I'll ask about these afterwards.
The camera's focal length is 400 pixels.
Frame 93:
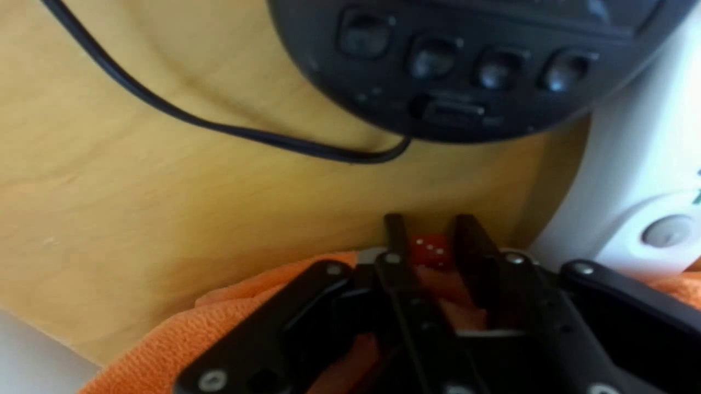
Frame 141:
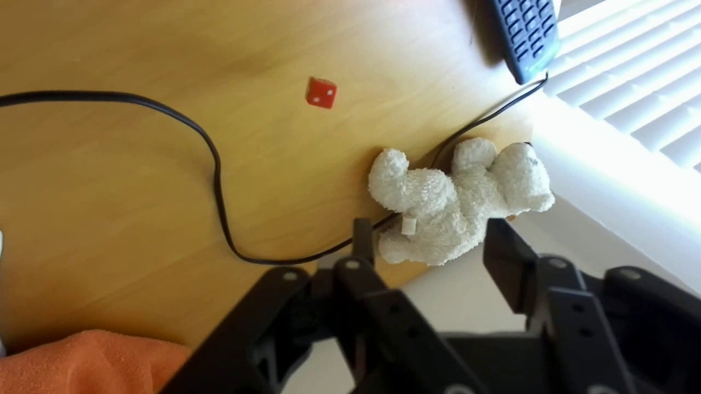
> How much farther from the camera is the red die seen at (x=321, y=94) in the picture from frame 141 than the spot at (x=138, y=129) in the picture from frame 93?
16.2 cm.
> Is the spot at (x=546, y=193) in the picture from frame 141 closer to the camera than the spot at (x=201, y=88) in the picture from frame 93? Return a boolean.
False
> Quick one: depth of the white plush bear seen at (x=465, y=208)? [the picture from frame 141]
39.7 cm.
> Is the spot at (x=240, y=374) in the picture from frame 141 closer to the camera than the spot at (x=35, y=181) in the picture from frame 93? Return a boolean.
True
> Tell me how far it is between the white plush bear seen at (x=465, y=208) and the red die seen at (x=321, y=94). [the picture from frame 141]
18.6 cm.
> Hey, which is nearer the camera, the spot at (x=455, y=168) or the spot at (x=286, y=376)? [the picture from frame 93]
The spot at (x=286, y=376).
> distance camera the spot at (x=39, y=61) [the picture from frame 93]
12.5 cm.
